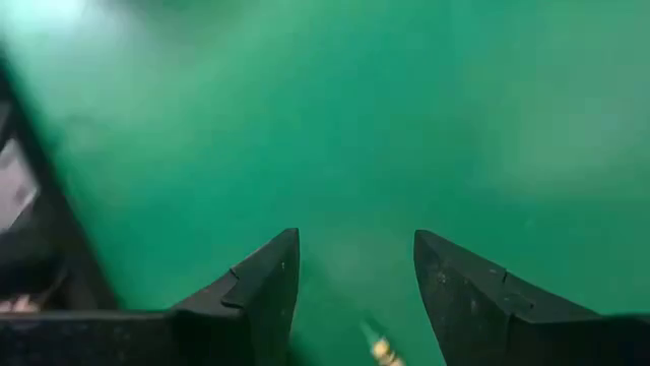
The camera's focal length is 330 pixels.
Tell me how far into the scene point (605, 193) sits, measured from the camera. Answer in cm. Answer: 13.4
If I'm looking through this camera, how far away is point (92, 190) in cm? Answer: 25.4
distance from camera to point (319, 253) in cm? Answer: 18.5
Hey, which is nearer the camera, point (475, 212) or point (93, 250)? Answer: point (475, 212)
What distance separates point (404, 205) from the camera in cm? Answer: 16.5
